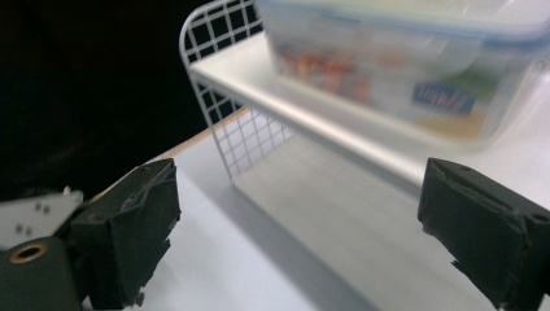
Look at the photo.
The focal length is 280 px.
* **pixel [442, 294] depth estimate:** 27 cm
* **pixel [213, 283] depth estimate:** 34 cm
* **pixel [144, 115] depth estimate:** 119 cm
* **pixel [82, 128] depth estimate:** 107 cm
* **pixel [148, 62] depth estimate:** 111 cm
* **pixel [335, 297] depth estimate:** 30 cm
